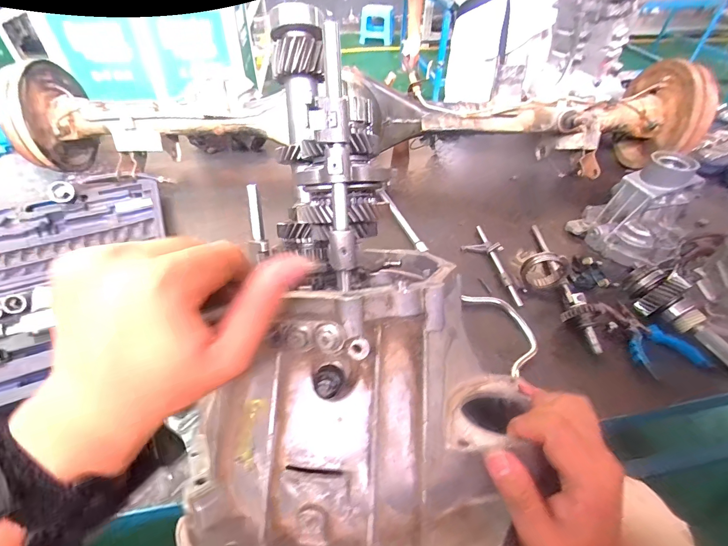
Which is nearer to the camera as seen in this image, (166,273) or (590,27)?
(166,273)

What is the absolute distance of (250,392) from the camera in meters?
0.279

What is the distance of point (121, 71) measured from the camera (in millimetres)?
1606

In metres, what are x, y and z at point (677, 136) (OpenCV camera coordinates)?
(0.636, -0.276, 0.763)

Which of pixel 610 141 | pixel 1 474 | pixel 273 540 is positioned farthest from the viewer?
pixel 610 141

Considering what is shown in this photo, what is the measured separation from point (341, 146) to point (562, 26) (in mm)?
917

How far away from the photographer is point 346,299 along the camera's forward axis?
240 millimetres

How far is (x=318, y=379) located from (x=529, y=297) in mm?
499

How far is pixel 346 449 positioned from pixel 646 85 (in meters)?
0.985

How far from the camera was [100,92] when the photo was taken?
63.69 inches

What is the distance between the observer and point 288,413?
255mm

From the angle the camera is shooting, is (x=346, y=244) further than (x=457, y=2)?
No

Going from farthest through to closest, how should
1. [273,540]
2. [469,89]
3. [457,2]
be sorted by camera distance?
[469,89]
[457,2]
[273,540]

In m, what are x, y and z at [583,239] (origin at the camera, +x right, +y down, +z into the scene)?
(0.424, -0.064, 0.720)

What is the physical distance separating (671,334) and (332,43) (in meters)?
0.593

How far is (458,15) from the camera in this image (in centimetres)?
104.2

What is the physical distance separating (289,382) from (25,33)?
8.938ft

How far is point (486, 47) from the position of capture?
1.018 meters

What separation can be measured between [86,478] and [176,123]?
0.799 meters

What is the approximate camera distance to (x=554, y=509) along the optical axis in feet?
0.797

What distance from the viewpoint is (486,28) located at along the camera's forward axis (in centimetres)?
100.5

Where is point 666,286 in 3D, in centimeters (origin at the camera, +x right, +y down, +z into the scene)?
(45.3, 2.0, 56.0)

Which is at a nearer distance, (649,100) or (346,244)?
(346,244)
